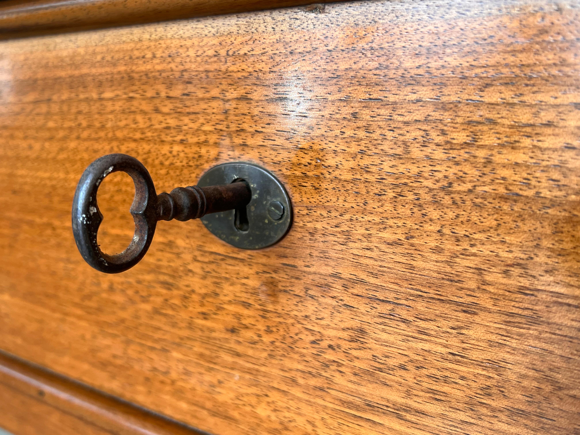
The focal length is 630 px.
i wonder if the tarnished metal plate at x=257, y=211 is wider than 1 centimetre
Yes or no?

yes

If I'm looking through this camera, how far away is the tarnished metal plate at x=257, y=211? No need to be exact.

Depth: 18 centimetres.

